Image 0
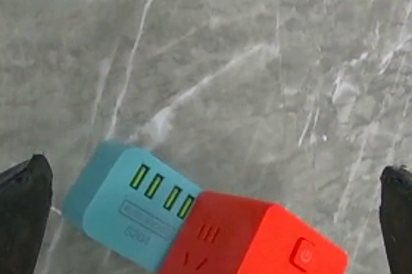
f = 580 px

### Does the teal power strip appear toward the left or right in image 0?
left

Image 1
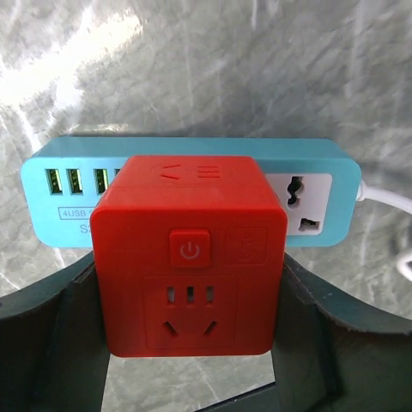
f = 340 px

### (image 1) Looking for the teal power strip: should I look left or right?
left

